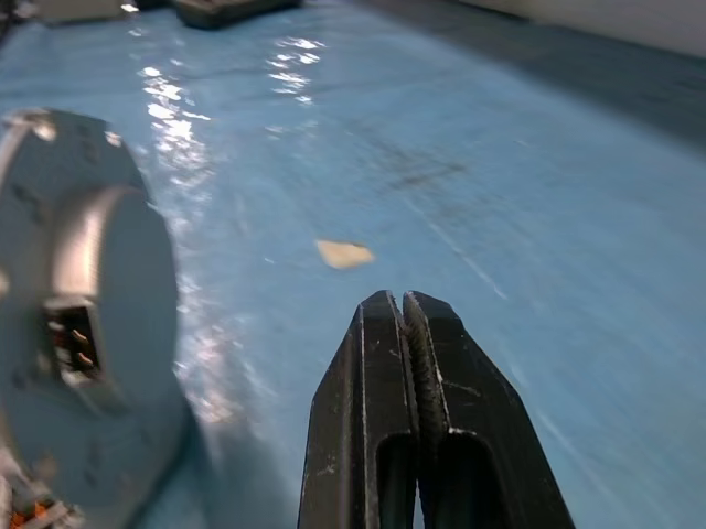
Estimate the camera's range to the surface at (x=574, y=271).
23.9 centimeters
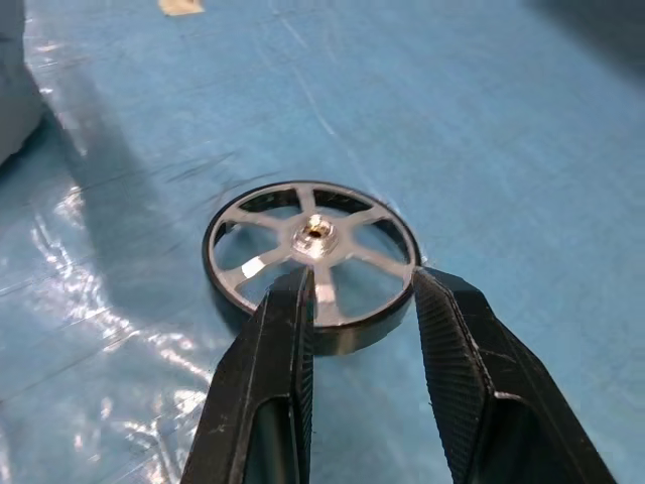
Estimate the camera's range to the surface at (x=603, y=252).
21.5 centimeters
